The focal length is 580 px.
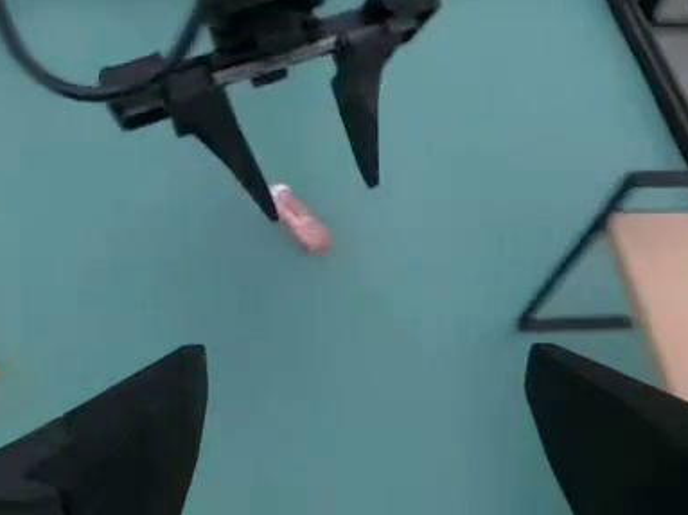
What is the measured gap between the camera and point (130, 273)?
452 millimetres

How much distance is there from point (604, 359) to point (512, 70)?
12.44 inches

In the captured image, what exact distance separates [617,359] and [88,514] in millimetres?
460

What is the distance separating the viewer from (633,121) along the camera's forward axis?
0.588m

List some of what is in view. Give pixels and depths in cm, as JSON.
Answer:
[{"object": "pink bottle", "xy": [299, 225], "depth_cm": 47.7}]

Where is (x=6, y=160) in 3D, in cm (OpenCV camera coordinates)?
(-30.1, -8.6, 49.8)

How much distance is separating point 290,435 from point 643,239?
25.2 cm

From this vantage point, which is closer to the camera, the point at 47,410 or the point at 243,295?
the point at 47,410

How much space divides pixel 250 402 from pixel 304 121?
0.275 metres

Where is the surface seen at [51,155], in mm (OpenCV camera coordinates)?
(-264, -92, 506)

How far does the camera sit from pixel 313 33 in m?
0.305

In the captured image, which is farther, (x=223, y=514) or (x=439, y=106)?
(x=439, y=106)

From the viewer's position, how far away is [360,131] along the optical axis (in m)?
0.316

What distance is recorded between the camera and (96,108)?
21.19 inches

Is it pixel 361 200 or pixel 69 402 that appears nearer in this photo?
pixel 69 402

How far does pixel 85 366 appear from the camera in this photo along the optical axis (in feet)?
1.343

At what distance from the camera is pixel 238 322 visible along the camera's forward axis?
43.9cm

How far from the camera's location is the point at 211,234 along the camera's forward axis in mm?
478
